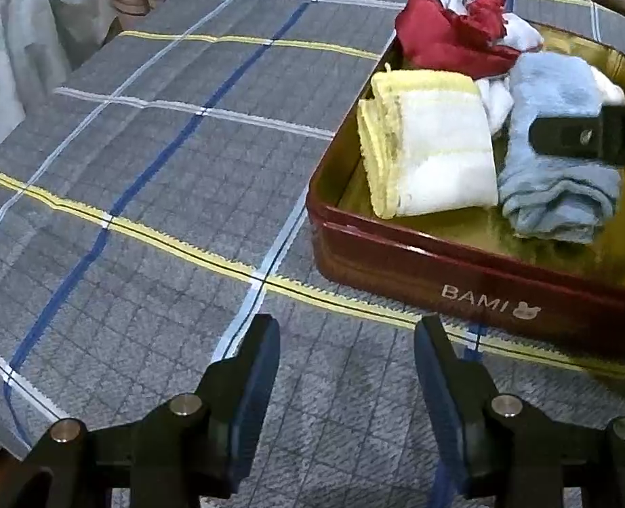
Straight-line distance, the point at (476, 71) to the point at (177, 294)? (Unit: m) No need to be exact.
Approximately 0.21m.
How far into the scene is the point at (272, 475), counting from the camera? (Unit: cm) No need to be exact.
Looks like 15cm.
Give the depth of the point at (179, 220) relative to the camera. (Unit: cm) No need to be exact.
Roughly 23cm.
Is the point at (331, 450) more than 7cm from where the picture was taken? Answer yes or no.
yes
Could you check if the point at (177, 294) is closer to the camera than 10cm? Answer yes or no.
no
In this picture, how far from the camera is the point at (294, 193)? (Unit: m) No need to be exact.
Depth: 0.23m.
